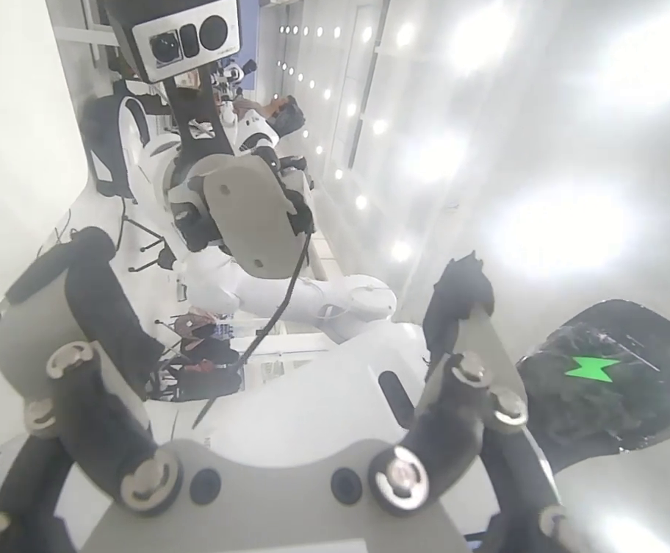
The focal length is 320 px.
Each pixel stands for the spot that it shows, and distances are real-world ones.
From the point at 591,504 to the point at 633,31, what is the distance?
3.18 metres

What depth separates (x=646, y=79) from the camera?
1977mm

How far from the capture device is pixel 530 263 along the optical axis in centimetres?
286.0

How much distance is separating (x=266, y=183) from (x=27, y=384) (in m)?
0.13

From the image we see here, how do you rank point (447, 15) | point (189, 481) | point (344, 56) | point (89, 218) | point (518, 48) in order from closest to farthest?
point (189, 481), point (89, 218), point (518, 48), point (447, 15), point (344, 56)

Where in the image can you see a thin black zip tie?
(273, 322)

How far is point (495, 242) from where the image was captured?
10.588ft

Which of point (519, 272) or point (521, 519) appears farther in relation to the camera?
point (519, 272)

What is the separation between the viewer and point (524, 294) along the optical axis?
2.94m

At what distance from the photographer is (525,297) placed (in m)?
2.95

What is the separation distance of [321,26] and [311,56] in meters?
0.56

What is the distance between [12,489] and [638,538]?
3.55 m

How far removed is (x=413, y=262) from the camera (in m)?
4.83

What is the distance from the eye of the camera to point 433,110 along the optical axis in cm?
406.8

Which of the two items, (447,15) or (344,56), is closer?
(447,15)

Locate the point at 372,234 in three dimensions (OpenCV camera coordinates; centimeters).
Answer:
(58.5, -76.7, 589.7)

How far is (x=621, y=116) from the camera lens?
7.140 ft

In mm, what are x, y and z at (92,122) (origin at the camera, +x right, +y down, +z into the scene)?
(-1369, -870, 1591)
